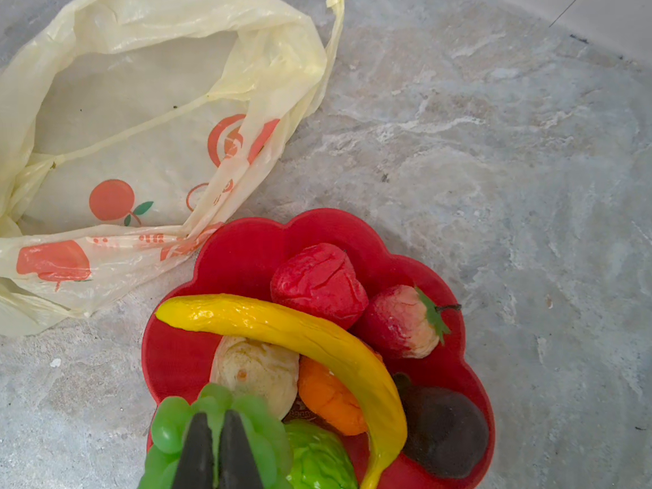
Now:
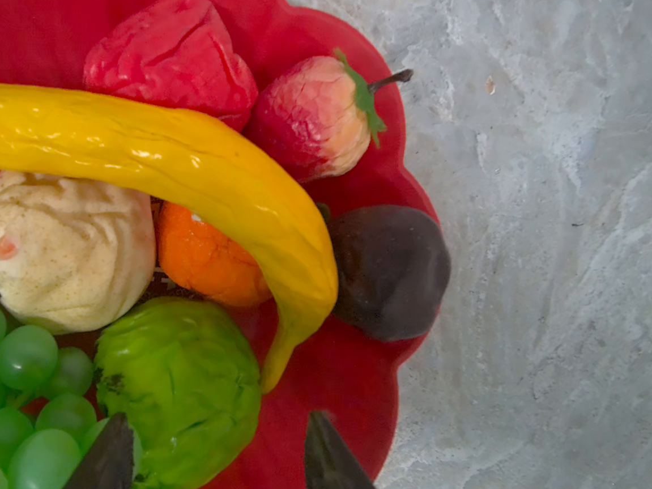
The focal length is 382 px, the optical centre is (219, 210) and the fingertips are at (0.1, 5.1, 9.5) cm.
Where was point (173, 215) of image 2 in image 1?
[311, 368]
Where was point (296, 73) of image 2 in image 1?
[391, 295]
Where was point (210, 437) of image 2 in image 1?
out of view
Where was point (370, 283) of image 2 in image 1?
[424, 438]
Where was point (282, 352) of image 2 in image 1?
[374, 476]
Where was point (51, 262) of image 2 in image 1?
[258, 387]
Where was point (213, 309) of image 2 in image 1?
[332, 435]
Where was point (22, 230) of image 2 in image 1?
[248, 369]
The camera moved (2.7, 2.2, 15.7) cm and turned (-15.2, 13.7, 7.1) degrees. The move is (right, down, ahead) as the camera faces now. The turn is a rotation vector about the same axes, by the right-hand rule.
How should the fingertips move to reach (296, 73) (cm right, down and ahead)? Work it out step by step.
In image 1: (391, 295)
Lens distortion: small, but non-square pixels can throw off triangulation
Depth ≈ 16.6 cm
Right of the camera ≈ 3.4 cm
Down from the camera ≈ -5.6 cm
From the fingertips = (right, down, depth) - fingertips = (3.4, -5.6, 16.6) - (0.1, 5.1, 9.5) = (3.3, -10.7, 7.1) cm
Between the fingers? no
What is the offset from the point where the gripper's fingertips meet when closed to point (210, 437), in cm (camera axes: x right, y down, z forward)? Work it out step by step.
In image 1: out of view, so can't triangulate
Depth ≈ 13.5 cm
Right of the camera ≈ -0.3 cm
Down from the camera ≈ 7.5 cm
From the fingertips = (right, down, depth) - fingertips = (-0.3, 7.5, 13.5) - (0.1, 5.1, 9.5) = (-0.4, 2.4, 4.0) cm
Between the fingers? no
